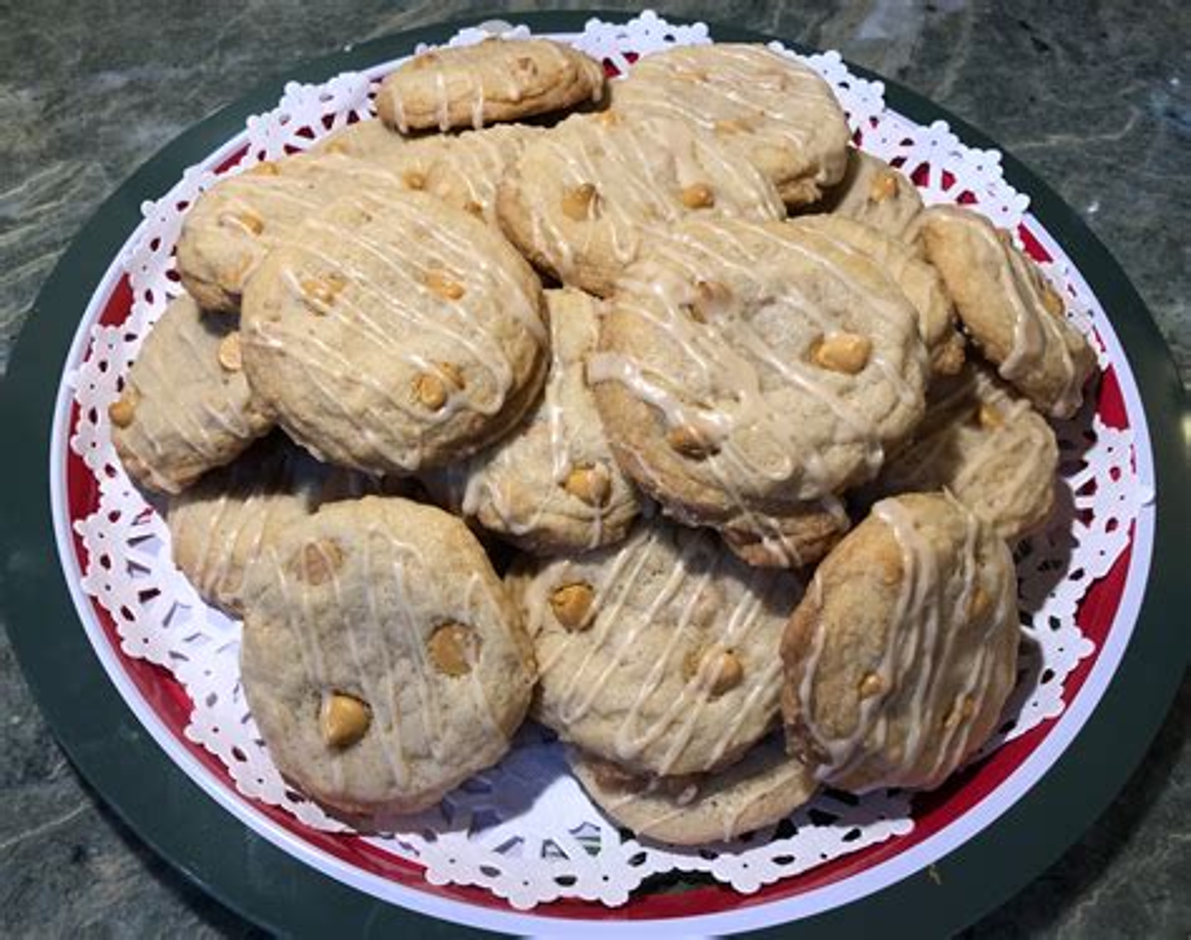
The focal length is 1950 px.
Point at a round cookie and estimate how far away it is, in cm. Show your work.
Location: (757, 380)
Edges: (707, 219), (812, 559)
Span in pixels = √((812 - 707)² + (559 - 219)²) = 356 px
Actual span ≈ 7.8 cm
Depth = focal length · actual span / span in pixels = 1950 · 7.8 / 356 = 42.7 cm
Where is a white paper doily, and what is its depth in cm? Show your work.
Location: (536, 790)
Edges: (91, 556), (1124, 541)
Span in pixels = √((1124 - 91)² + (556 - 541)²) = 1033 px
Actual span ≈ 24.9 cm
Depth = focal length · actual span / span in pixels = 1950 · 24.9 / 1033 = 47.0 cm
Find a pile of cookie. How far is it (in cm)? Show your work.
Location: (606, 441)
Edges: (131, 380), (1051, 493)
Span in pixels = √((1051 - 131)² + (493 - 380)²) = 927 px
Actual span ≈ 20.9 cm
Depth = focal length · actual span / span in pixels = 1950 · 20.9 / 927 = 44.0 cm
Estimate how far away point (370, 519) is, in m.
0.429
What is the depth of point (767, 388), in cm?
42.8
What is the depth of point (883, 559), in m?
0.414
